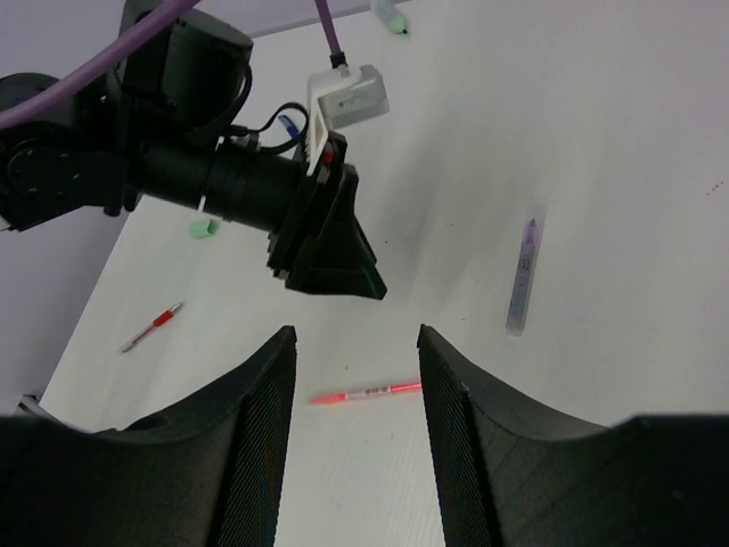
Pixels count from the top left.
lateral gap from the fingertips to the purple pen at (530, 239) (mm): right 152
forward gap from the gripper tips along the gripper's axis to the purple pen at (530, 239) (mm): 197
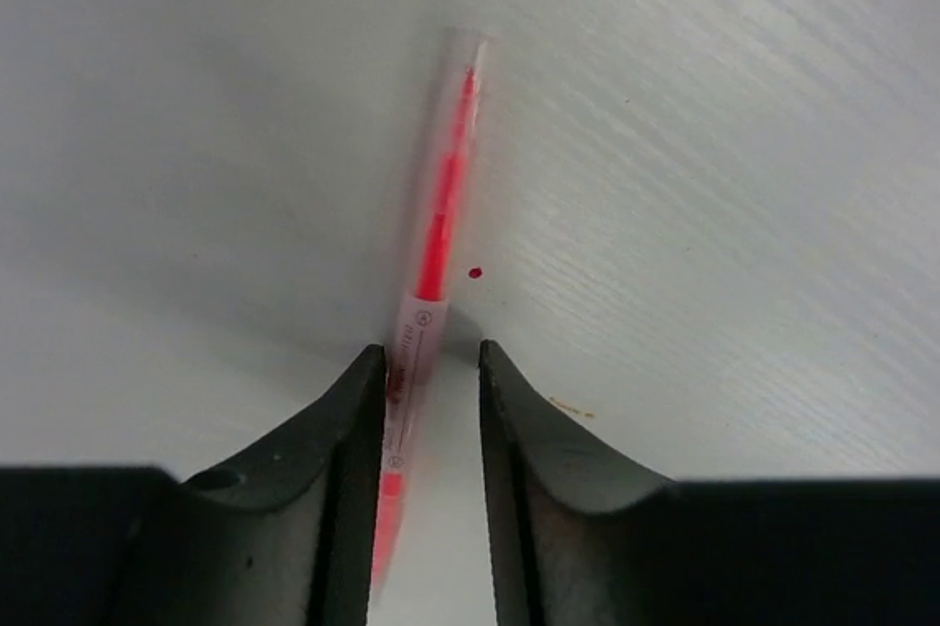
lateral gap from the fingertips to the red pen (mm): left 1
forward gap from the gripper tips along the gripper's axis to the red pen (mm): 6
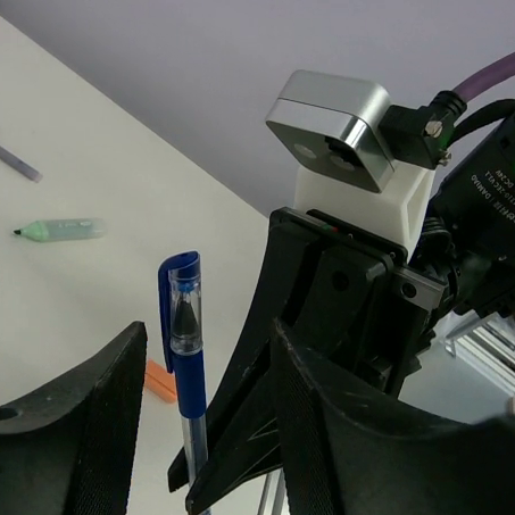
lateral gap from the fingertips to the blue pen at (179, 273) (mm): left 7
